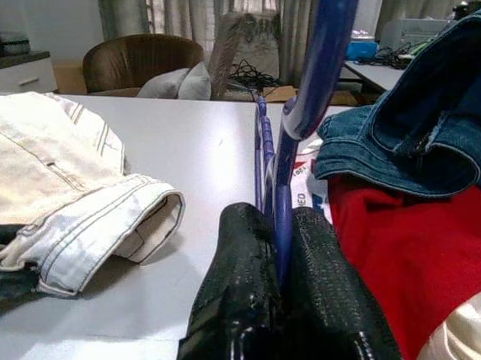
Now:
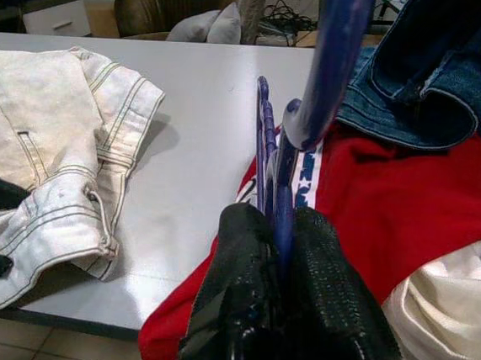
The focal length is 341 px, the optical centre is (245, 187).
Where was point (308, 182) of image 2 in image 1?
hidden
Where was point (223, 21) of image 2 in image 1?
[193, 78]
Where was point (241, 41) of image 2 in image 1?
[211, 97]
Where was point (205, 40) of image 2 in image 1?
[177, 96]
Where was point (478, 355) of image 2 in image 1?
out of view
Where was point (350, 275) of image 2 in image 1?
on the gripper
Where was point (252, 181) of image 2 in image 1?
hidden
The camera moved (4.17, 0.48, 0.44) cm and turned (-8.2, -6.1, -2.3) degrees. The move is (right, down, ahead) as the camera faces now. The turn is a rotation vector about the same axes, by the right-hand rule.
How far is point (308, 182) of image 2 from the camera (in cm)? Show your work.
In image 1: hidden, so can't triangulate
Depth by eye: about 25.7 cm
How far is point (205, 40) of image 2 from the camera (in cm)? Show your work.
In image 1: (177, 96)
Lens distortion: small
Corrected for the turn = (177, 96) rotated by (8.2, 6.1, 2.3) degrees = (216, 41)
Shift in x = 216 - 205 = 11 px
Pixels from centre = 216 - 245 = -29 px
Depth = (focal length * move right - pixels from centre * move ahead) / shift = (341 * 4.17 - (-29) * 0.44) / 11 = (1421.97 - (-12.76)) / 11 = 1434.73 / 11 = 130.4 cm
